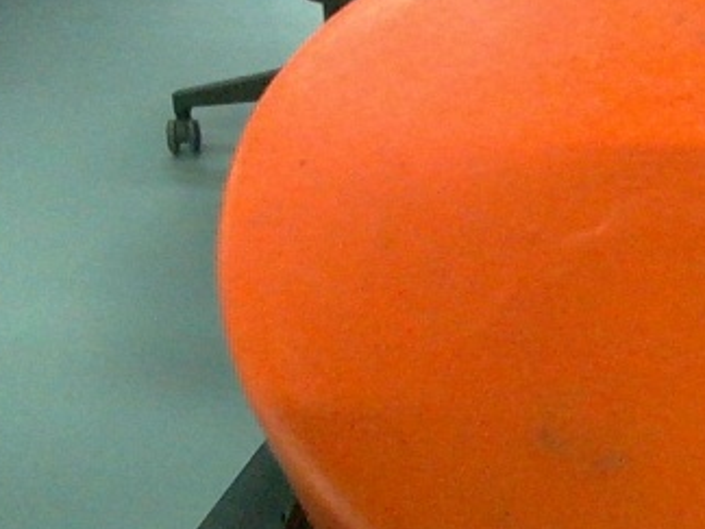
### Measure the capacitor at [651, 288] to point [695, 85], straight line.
Approx. 0.019 m

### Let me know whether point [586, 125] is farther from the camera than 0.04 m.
Yep

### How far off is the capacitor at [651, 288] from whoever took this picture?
Approx. 0.065 m

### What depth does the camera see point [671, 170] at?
Approx. 0.069 m

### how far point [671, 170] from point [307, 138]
Approx. 0.030 m

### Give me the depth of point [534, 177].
Approx. 0.070 m

